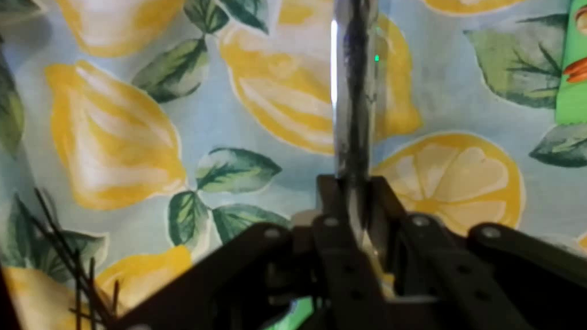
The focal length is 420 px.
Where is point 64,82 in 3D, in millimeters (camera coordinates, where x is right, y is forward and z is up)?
(-106, 191, 38)

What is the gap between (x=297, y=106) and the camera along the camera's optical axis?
0.604 feet

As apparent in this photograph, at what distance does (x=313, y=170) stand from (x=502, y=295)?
0.358 ft

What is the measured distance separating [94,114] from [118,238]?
6.7 centimetres

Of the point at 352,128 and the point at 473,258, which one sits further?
the point at 352,128

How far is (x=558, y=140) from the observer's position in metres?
0.178

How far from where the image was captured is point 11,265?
19.9 cm

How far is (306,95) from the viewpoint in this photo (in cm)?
18.2

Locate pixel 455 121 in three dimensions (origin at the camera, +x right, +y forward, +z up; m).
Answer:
(0.068, 0.179, 0.018)

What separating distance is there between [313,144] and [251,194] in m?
0.038

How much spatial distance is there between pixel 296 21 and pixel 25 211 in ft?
0.527

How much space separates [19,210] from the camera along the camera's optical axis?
20.2 cm

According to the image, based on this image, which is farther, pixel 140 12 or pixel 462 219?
pixel 462 219

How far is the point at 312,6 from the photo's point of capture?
0.560ft

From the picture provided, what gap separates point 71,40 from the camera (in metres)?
0.185

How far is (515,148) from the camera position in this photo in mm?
180

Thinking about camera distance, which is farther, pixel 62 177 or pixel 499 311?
pixel 62 177
